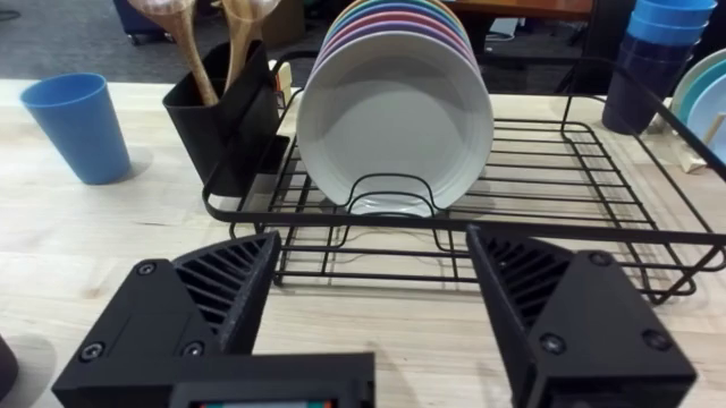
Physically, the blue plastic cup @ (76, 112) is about 5 in in length.
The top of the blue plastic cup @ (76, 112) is 4 in above the table.
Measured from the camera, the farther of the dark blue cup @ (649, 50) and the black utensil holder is the dark blue cup.
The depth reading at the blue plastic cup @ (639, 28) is 19 in.
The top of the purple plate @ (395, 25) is 7 in above the table.
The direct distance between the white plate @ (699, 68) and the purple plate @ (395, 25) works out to 14 in.
